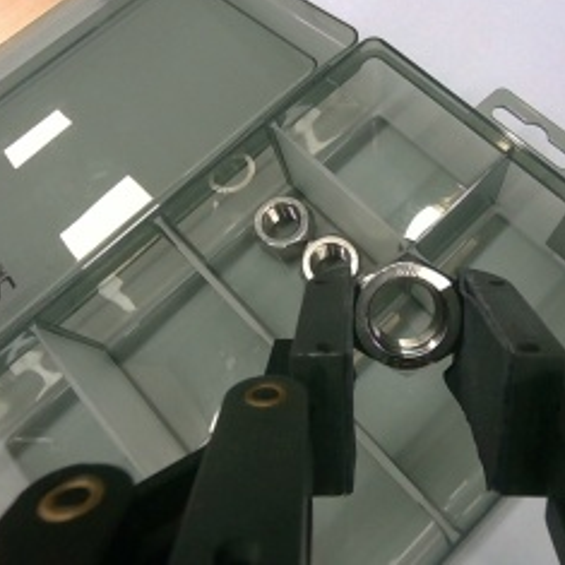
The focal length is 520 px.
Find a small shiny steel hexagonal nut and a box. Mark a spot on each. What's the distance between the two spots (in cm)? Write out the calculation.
Small shiny steel hexagonal nut: pixel (282, 227), depth ≈ 19.9 cm
Box: pixel (75, 294), depth ≈ 16.3 cm
Difference in the image plane ≈ 6.4 cm
Depth difference = 19.9 − 16.3 = 3.6 cm
Straight-line distance = √(difference in the image plane² + depth difference²) = √(6.4² + 3.6²) = 7.3 cm
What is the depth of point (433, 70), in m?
0.22
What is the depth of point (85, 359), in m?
0.17
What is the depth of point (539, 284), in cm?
18.9
